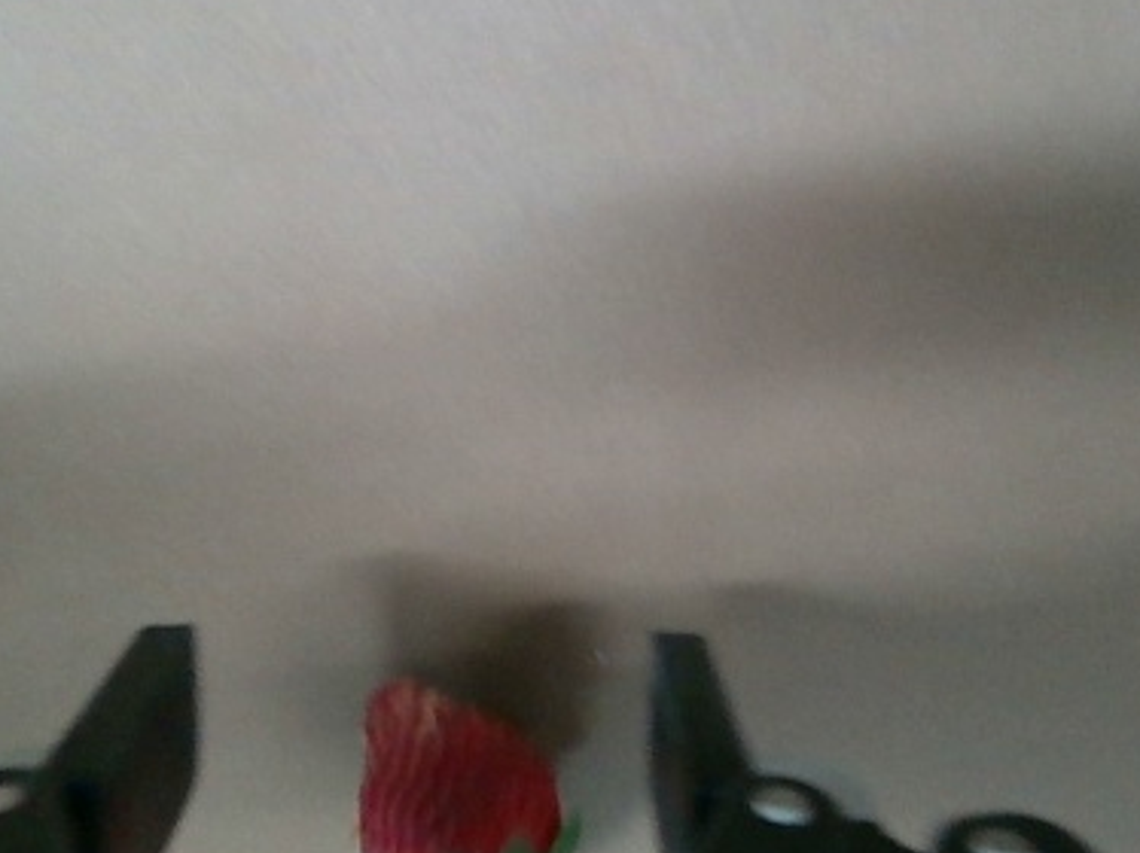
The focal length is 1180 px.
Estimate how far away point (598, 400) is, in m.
0.17
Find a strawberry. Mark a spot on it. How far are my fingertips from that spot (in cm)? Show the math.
Where the fingertips would meet: pixel (429, 686), depth ~ 16.4 cm
Strawberry: pixel (461, 839), depth ~ 16.3 cm
Forward = object depth - fingertip depth = 16.3 - 16.4 = -0.1 cm
Right of the fingertips ~ 0.4 cm
Down from the fingertips ~ 2.1 cm
Distance = sqrt(forward**2 + right**2 + down**2) = sqrt((-0.1)**2 + 0.4**2 + 2.1**2) = 2.1 cm
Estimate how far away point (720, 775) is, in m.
0.12
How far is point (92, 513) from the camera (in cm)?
19.9
